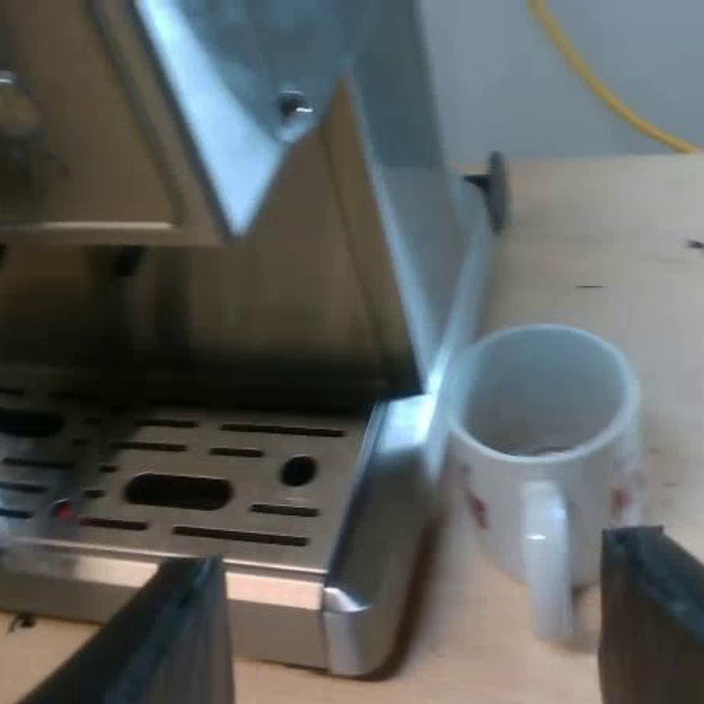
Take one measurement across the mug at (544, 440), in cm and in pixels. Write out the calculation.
Actual size: about 13.5 cm
Endpoints: (544, 326), (544, 638)
Apparent size = 638 - 326 = 312 px
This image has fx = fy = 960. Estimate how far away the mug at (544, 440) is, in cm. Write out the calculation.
Depth = focal length * actual size / apparent size = 960 * 13.5 / 312 = 41.5 cm
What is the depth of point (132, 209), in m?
0.286
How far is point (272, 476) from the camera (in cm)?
44.6
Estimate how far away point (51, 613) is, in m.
0.463
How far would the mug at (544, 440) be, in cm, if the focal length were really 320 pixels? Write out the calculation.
Depth = focal length * actual size / apparent size = 320 * 13.5 / 312 = 13.8 cm
